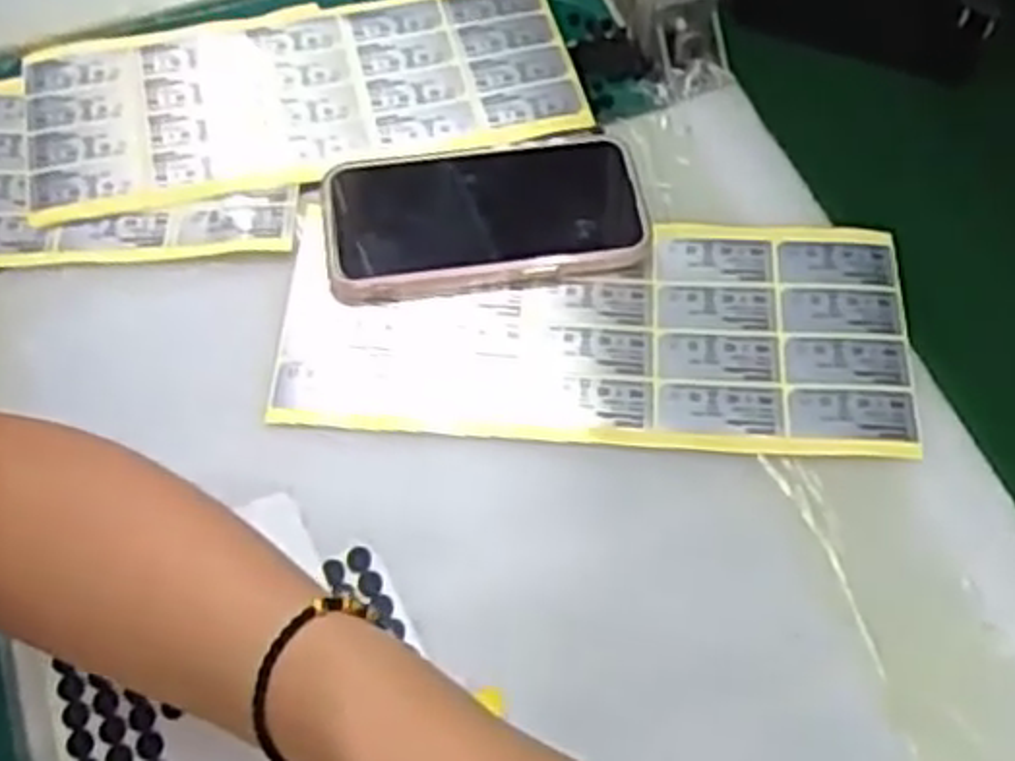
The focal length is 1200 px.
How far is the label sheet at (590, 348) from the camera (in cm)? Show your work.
Edges: (284, 320), (907, 344)
Real span across the line of sight ~ 28.1 cm
Span in the image = sqrt((907 - 284)**2 + (344 - 320)**2) = 623 px
Distance = focal length * real span / span in the image = 1200 * 28.1 / 623 = 54.1 cm
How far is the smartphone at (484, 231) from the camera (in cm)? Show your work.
Edges: (325, 237), (643, 199)
Real span across the line of sight ~ 15.2 cm
Span in the image = sqrt((643 - 325)**2 + (237 - 199)**2) = 320 px
Distance = focal length * real span / span in the image = 1200 * 15.2 / 320 = 57.0 cm
